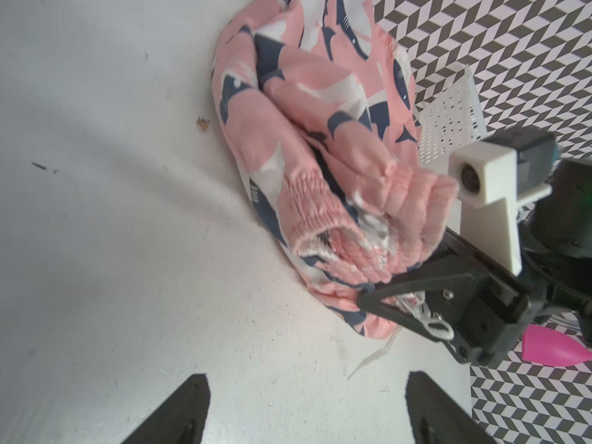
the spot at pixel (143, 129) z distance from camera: 147 millimetres
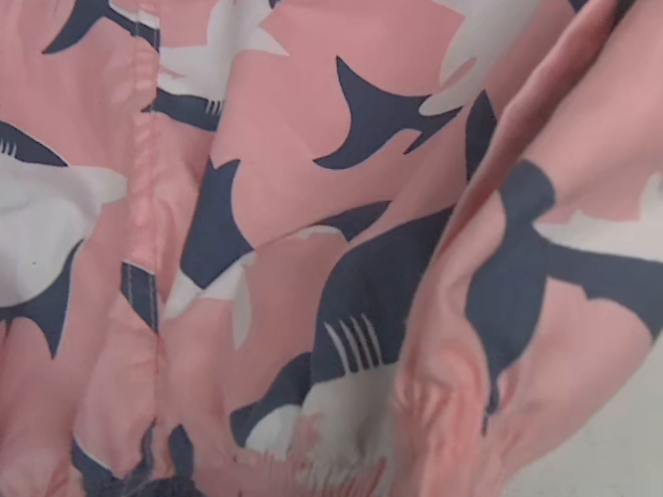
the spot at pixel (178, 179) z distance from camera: 256 millimetres
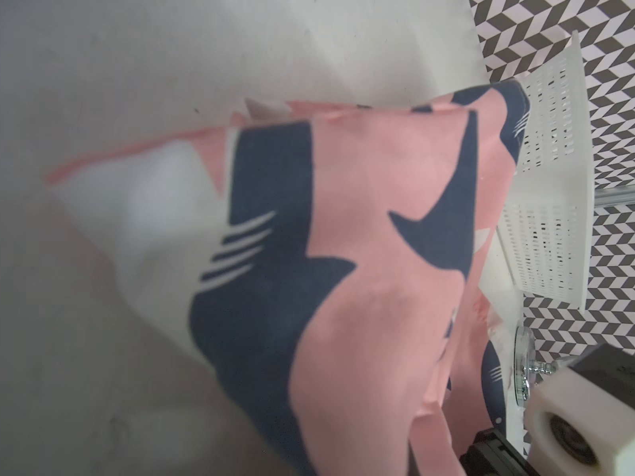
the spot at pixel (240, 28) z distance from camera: 81 millimetres
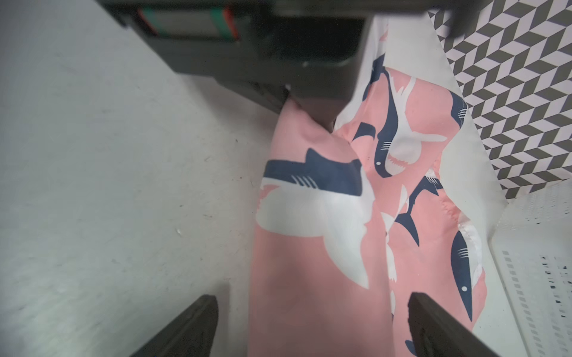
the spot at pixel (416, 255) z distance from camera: 184 millimetres
